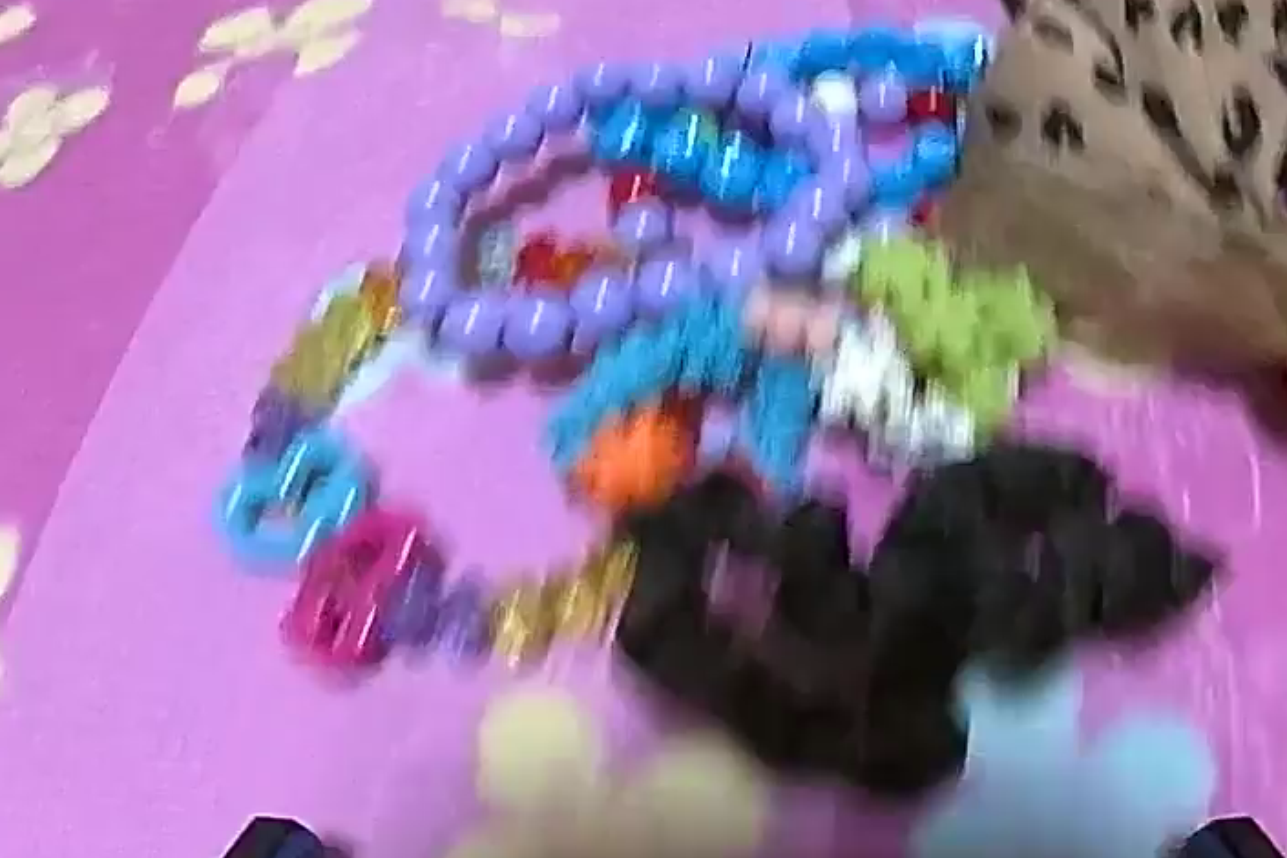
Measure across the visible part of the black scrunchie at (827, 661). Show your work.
True size ≈ 3.2 cm
Edges: (906, 500), (934, 783)
Apparent size = √((934 − 906)² + (783 − 500)²) = 284 px
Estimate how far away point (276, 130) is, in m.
0.181
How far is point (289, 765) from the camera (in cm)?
12.3
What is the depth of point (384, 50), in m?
0.191
